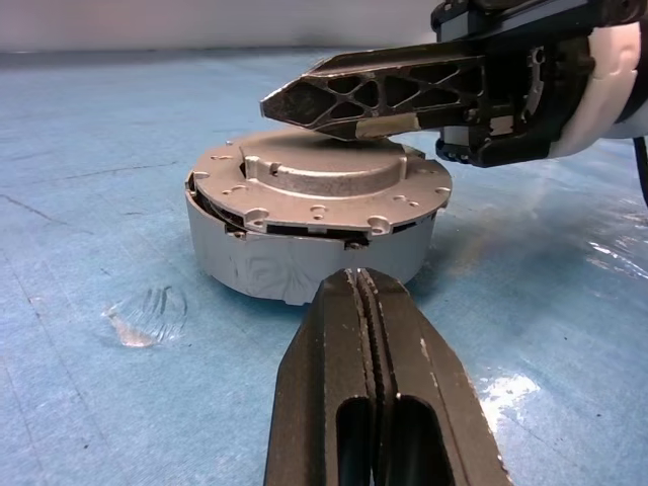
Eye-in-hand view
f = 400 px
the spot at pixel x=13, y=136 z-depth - 274 millimetres
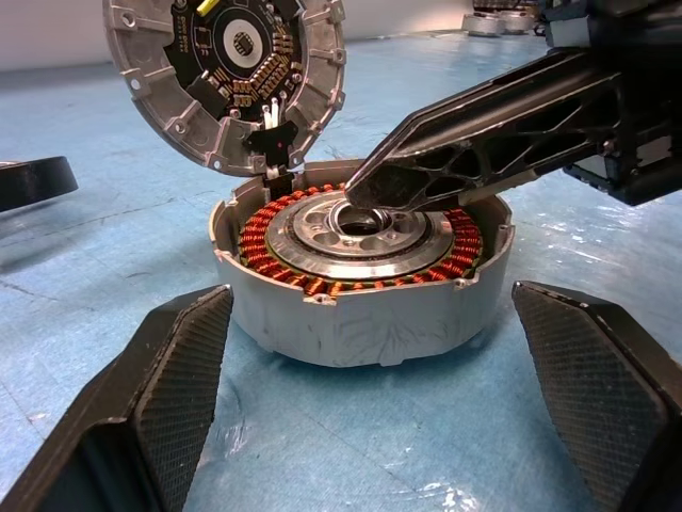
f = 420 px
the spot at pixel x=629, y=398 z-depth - 64 millimetres
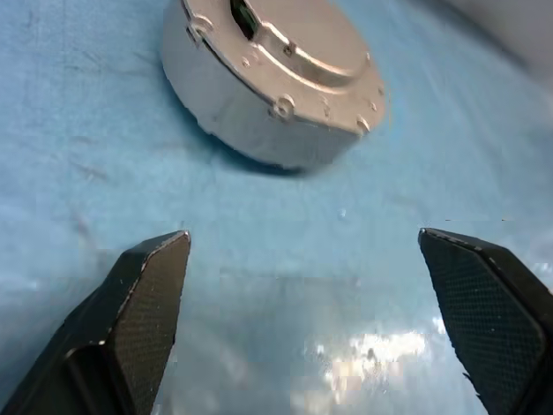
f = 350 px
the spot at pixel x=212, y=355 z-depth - 100 millimetres
